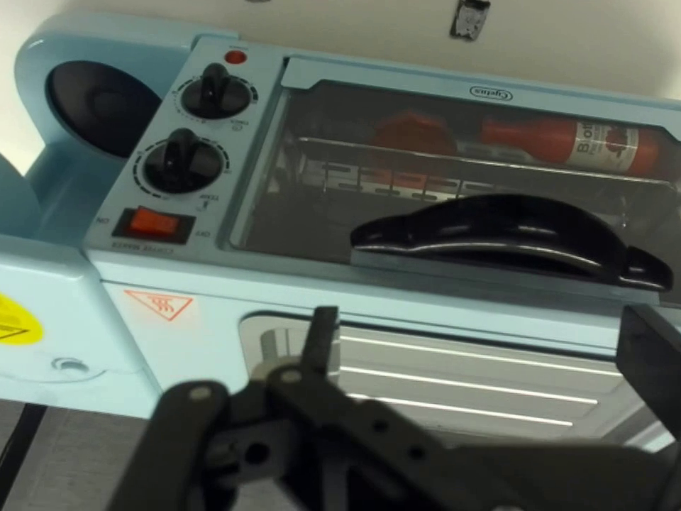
Viewed upside down, would the red bottle at (587,144) look lower in the photo than the black handle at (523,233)?
yes
Measuring in pixels up from the bottom edge of the photo, is the red bottle at (587,144) at a greater height than the black handle?
yes
